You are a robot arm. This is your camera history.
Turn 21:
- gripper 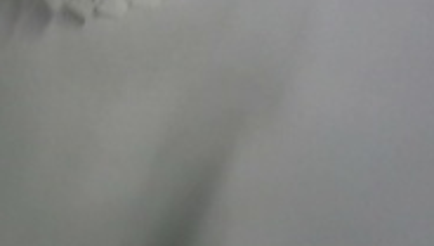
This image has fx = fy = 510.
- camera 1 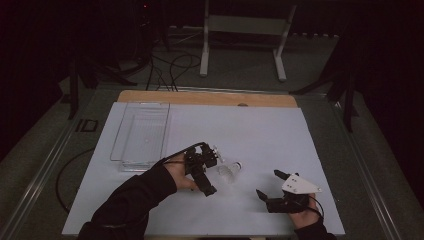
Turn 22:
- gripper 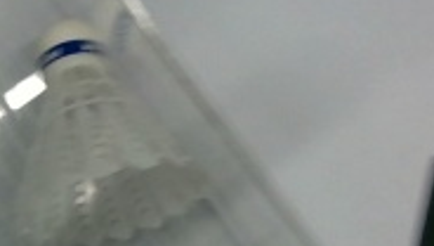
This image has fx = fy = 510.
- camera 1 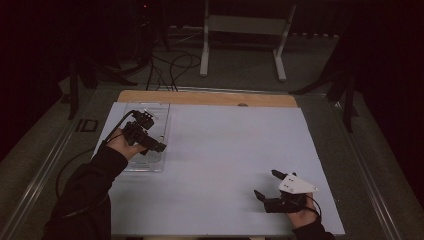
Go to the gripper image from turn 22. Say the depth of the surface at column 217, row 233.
20.1 centimetres.

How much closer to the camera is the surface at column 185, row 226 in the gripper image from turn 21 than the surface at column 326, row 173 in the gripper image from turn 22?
3.6 centimetres.

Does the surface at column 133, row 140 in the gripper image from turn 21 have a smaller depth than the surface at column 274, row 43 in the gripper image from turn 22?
Yes.

